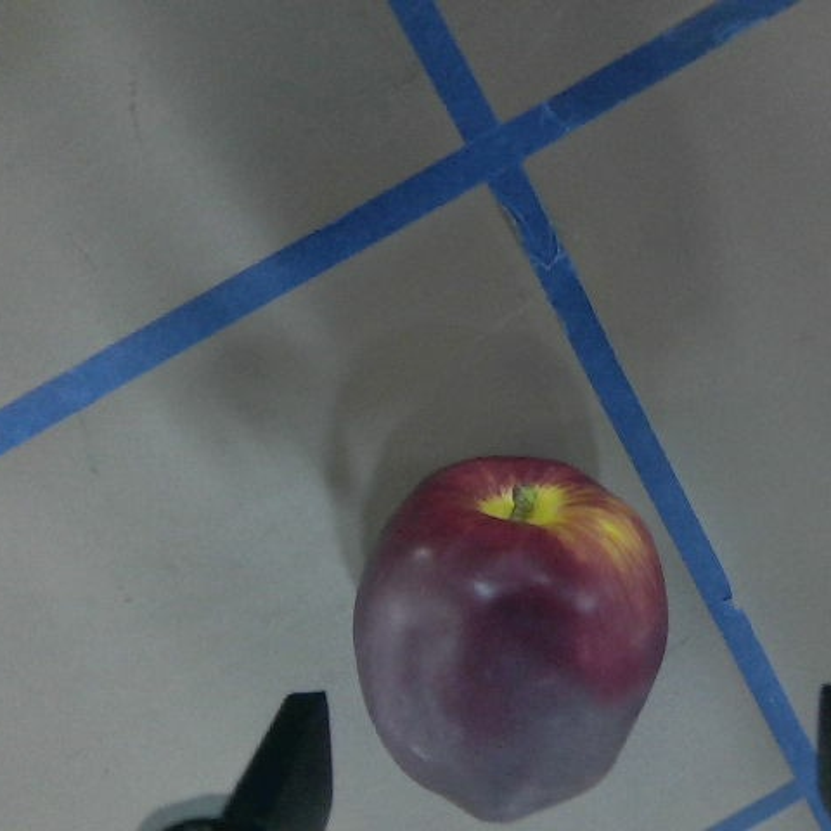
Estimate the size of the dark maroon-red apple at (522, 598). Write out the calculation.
Real size ≈ 8.8 cm
Edges: (433, 788), (581, 473)
Apparent size = sqrt((581 - 433)^2 + (788 - 473)^2) = 348 px
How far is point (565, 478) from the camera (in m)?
0.215
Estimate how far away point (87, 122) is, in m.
0.187
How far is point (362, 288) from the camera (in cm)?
20.8
